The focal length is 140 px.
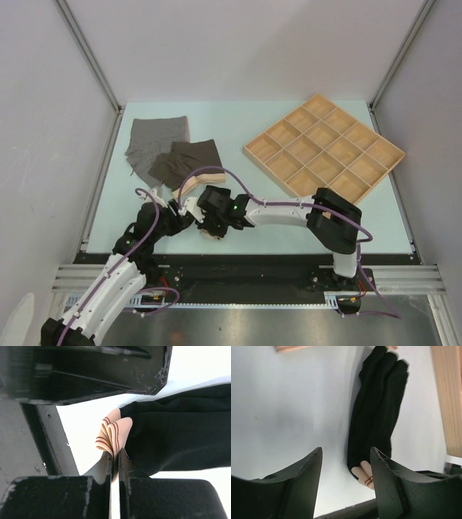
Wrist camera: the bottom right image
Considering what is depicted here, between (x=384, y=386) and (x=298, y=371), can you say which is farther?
(x=384, y=386)

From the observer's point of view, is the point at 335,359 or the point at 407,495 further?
the point at 335,359

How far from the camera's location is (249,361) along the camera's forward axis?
128 millimetres

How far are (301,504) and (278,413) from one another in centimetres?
10.3

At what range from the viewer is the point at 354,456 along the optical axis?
211 mm

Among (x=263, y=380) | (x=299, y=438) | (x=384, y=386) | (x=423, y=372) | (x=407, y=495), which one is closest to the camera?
(x=407, y=495)

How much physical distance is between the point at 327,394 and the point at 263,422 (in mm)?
81

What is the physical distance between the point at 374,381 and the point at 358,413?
5.2cm

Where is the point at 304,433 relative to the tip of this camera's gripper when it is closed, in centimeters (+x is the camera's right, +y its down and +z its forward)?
(-5.0, -1.8, 2.1)

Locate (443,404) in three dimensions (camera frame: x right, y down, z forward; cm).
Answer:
(26.5, -7.9, 38.3)

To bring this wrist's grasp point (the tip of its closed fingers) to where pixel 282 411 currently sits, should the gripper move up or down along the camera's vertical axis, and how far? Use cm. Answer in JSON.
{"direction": "up", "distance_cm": 4.1}

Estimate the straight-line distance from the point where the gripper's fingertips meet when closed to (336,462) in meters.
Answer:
0.061

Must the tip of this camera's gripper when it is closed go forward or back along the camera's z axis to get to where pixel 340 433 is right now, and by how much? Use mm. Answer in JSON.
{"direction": "forward", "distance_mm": 53}

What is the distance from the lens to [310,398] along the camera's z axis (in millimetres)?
169

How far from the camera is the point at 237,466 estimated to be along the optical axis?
5.24 inches

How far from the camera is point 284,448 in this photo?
0.158 metres

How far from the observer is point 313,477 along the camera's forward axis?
0.354 feet

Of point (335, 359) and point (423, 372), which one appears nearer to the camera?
point (335, 359)

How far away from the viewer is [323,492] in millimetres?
196

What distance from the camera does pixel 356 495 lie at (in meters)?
0.238

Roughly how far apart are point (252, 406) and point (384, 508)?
0.476 ft

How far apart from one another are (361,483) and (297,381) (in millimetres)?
157

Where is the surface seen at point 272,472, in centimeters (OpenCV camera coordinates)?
(-8.2, 4.2, 15.4)

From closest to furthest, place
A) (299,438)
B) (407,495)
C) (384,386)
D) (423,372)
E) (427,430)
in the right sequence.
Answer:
(407,495) → (299,438) → (384,386) → (423,372) → (427,430)

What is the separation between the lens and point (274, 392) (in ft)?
0.473

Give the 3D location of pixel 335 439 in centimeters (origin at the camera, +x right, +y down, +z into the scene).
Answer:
(-1.7, 0.8, 19.8)

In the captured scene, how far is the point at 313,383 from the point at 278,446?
0.271ft
